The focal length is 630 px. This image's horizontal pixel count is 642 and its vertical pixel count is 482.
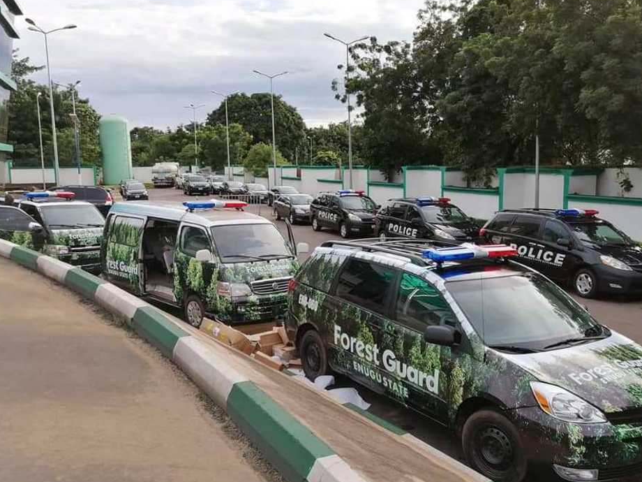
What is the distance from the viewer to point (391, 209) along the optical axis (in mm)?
18890

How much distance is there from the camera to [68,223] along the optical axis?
13.8m

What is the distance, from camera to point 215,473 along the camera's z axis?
3.79 m

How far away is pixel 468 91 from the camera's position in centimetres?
2652

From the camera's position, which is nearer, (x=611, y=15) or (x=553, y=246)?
(x=553, y=246)

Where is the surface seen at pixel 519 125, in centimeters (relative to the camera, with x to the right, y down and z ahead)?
(665, -386, 2099)

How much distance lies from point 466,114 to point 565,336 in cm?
2211

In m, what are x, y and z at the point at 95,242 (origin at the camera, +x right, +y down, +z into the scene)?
(-4.82, 0.03, 13.60)

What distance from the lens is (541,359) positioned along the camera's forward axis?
16.4 feet

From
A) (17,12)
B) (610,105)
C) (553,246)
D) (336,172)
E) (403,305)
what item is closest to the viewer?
(403,305)

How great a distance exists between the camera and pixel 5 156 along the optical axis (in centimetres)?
5656

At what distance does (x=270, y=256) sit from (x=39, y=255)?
14.9 ft

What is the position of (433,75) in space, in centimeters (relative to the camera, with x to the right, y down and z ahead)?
(573, -840, 3205)

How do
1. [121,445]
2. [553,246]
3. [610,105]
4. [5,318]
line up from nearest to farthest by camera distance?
1. [121,445]
2. [5,318]
3. [553,246]
4. [610,105]

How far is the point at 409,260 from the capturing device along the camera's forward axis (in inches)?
250

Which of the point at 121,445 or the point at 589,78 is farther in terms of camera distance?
the point at 589,78

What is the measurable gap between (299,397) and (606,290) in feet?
27.9

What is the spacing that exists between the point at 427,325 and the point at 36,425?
129 inches

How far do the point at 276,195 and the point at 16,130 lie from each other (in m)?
50.4

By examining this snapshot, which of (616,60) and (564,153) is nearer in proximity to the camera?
(616,60)

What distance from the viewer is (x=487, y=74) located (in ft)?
85.0

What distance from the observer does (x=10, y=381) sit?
17.3 ft

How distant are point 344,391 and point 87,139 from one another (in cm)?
7379
